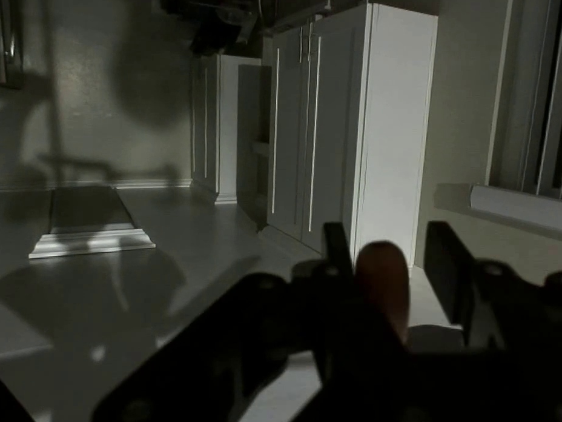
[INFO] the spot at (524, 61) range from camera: 1.30m
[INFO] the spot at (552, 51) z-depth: 1.23m
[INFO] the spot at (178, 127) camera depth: 3.25m
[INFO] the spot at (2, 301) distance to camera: 1.37m
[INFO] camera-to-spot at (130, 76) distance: 3.06m
